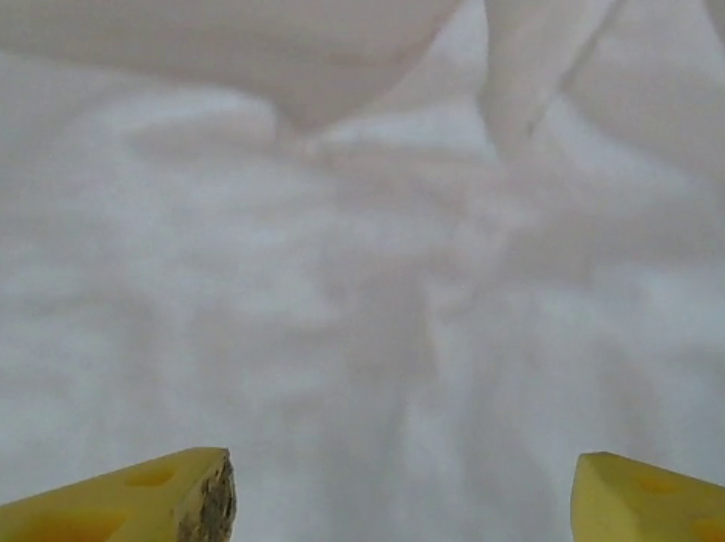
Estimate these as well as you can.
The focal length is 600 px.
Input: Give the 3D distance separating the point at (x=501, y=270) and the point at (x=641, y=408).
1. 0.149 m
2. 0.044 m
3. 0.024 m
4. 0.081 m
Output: 4
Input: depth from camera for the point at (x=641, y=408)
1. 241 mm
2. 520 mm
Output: 1
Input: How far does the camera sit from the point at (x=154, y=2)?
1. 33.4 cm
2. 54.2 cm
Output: 1
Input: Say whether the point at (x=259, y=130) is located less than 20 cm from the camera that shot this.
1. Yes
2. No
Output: 2
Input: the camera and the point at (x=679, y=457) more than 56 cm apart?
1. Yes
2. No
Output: 2
